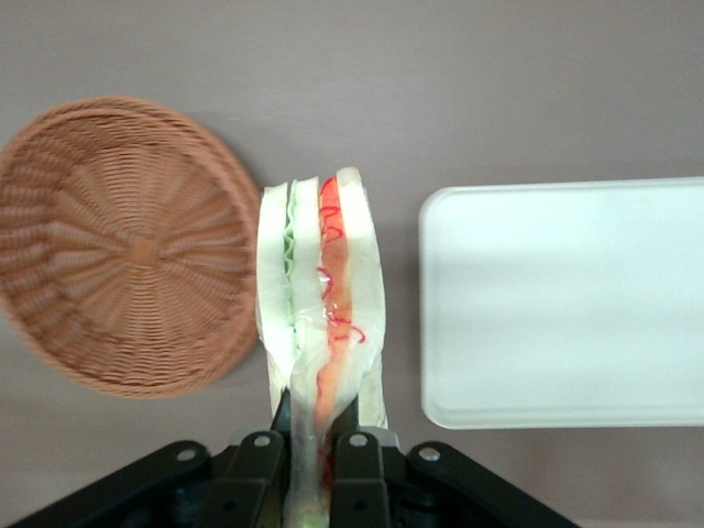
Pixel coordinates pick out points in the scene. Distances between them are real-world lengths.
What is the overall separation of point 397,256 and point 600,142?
229 mm

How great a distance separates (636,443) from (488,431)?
0.546 ft

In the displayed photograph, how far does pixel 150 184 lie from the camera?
43.3cm

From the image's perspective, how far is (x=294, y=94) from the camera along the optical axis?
0.422 metres

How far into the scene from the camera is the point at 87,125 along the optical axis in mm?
395

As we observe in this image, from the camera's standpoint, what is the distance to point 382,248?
0.449 meters

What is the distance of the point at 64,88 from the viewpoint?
0.430 metres

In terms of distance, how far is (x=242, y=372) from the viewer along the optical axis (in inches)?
19.08

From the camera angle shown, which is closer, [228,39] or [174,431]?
[228,39]

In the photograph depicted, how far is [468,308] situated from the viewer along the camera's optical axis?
45.6 cm

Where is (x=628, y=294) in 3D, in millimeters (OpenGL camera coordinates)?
(287, -26, -444)

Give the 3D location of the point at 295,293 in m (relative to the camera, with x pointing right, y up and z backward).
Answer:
(-0.023, -0.009, -0.161)

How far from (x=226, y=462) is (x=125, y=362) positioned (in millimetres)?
405

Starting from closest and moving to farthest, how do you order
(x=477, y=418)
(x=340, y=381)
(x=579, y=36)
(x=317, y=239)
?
(x=340, y=381)
(x=317, y=239)
(x=579, y=36)
(x=477, y=418)

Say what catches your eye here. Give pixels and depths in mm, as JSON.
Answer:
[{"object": "sandwich", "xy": [320, 319], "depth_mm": 154}]

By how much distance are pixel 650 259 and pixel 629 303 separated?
0.162 feet

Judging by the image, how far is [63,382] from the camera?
499 millimetres

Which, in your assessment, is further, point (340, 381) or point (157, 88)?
point (157, 88)
